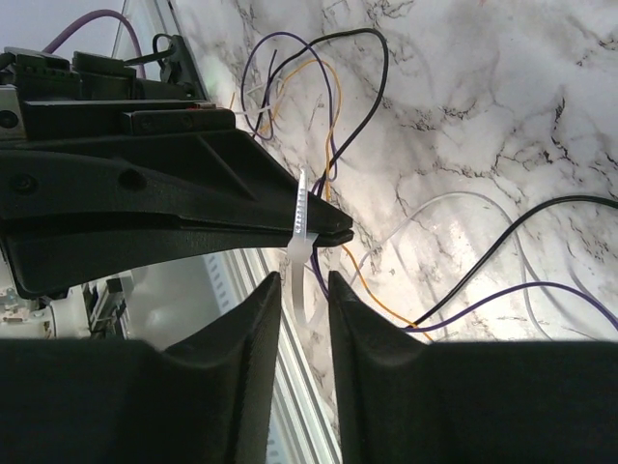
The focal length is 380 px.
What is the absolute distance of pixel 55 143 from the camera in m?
0.133

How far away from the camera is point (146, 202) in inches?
5.37

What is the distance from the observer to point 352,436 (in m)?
0.066

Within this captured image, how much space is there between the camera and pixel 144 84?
401mm

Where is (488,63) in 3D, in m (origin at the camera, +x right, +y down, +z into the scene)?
(0.091, -0.088, 0.193)

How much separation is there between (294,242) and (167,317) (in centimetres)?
50.2

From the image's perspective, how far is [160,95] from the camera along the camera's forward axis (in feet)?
1.359

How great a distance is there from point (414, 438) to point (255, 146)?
0.156 m

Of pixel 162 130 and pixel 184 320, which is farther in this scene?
pixel 184 320

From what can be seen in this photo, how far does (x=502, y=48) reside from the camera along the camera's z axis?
0.613ft

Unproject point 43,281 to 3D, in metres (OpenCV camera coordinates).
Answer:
(-0.097, 0.017, 0.137)

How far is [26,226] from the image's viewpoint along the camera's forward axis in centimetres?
13.2

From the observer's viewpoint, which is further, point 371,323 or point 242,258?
point 242,258

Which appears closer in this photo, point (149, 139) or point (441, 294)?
point (149, 139)

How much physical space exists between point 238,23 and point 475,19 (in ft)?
0.798

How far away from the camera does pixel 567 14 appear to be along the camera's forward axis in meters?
0.166

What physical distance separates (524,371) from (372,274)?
232 mm

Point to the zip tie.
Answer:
[304,217]
